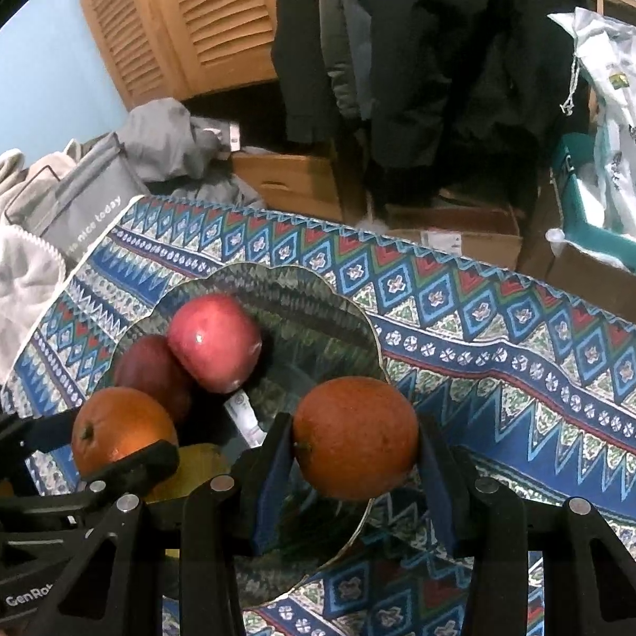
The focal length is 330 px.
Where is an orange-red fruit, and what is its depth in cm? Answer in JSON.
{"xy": [354, 425], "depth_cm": 9.9}
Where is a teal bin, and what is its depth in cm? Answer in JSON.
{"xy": [573, 151], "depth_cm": 35.9}
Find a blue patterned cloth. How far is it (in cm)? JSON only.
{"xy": [565, 399], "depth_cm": 17.9}
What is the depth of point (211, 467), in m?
0.170
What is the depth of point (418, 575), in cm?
13.7
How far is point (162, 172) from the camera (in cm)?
57.4
